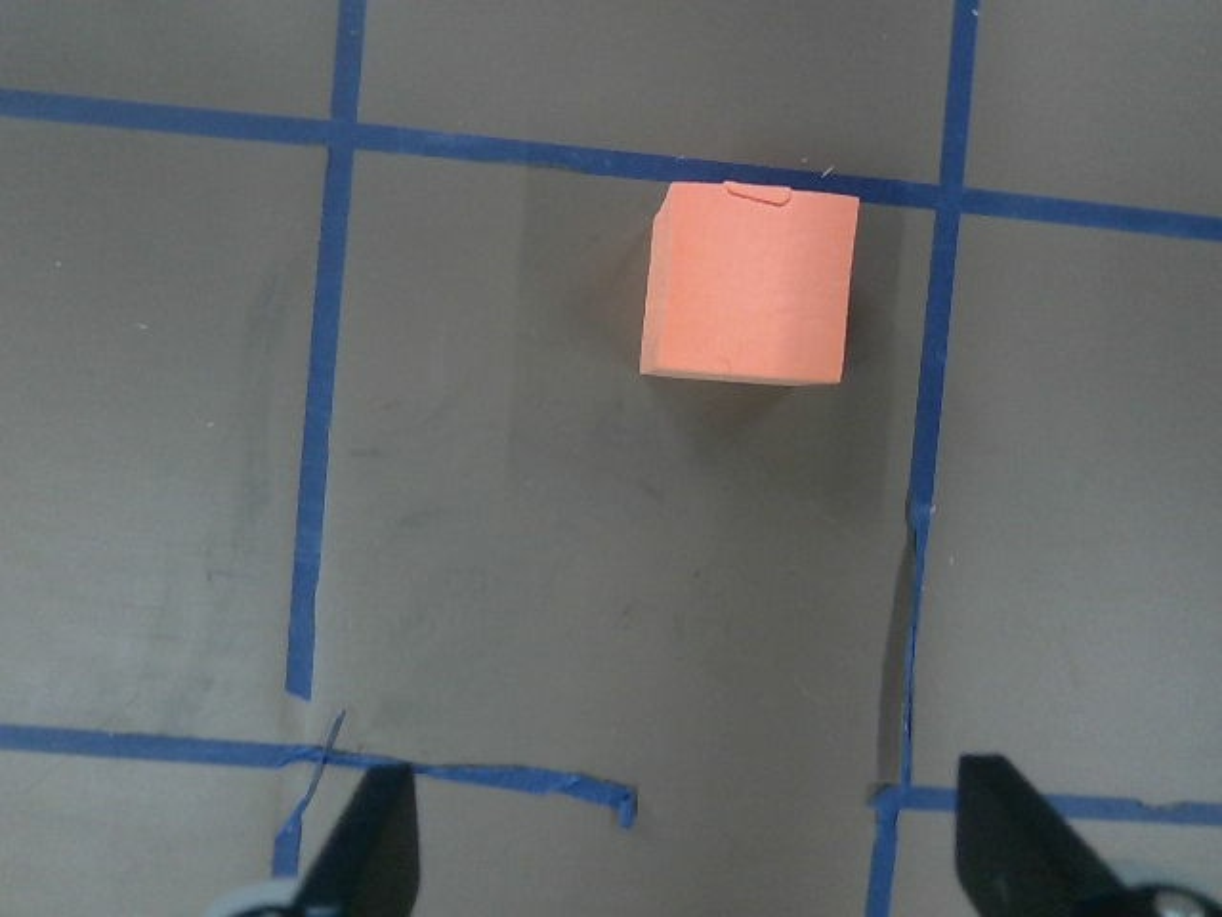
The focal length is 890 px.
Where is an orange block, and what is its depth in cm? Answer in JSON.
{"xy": [749, 258], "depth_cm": 28.5}
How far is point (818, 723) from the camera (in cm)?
35.7
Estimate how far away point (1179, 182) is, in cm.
35.2
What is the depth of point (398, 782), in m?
0.138
